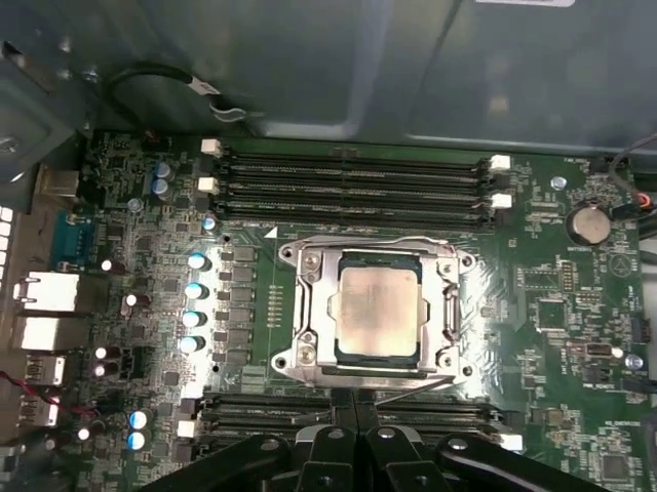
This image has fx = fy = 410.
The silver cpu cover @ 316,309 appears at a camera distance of 20.2 centimetres.
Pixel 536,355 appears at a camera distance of 20.8 centimetres.
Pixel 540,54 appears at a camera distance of 14.7 centimetres.
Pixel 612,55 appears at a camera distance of 14.6 centimetres.
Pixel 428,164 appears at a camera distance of 21.9 centimetres.
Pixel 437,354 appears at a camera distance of 20.1 centimetres.
